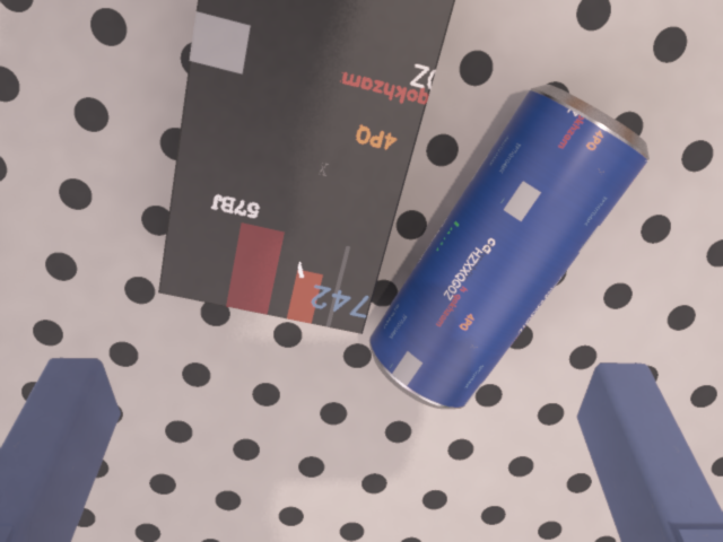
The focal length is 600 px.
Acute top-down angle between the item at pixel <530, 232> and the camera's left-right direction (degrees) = 60°
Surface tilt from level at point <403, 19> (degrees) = 0°
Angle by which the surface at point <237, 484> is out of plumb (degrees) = 90°
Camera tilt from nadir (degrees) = 22°
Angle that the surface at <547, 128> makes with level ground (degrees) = 49°
